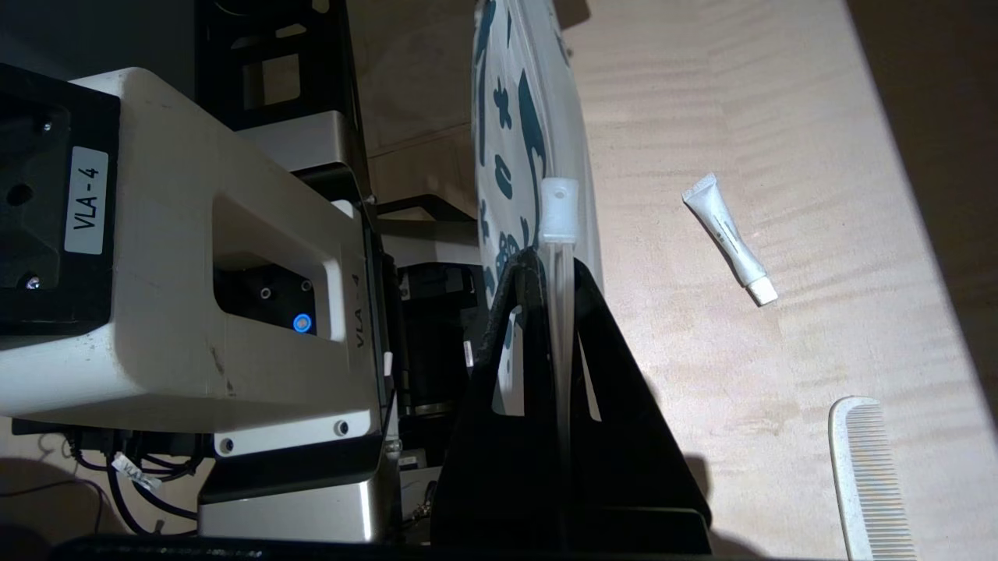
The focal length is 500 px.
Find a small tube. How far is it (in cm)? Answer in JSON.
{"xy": [728, 238], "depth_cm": 25.6}
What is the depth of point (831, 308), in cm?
25.1
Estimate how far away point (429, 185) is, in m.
1.176
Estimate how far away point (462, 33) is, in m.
1.258
